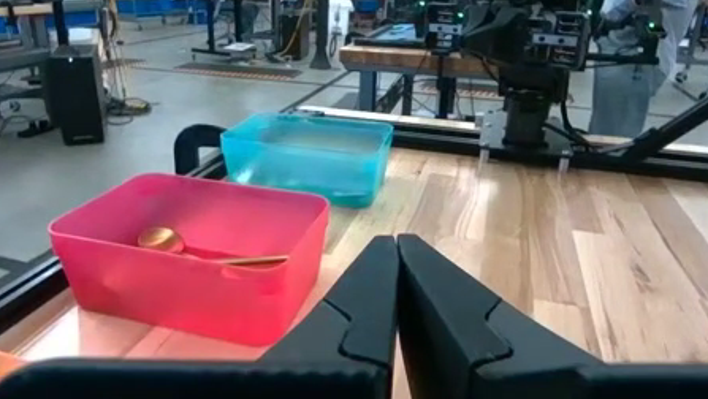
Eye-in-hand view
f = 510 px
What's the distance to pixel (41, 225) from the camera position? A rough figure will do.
2.26 m

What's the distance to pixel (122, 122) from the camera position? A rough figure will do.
3.73 m

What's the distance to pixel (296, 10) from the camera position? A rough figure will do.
5.48 m

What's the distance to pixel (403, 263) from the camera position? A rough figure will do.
0.09 m

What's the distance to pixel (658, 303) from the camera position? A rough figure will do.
0.42 m

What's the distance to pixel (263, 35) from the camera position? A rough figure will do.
5.75 m

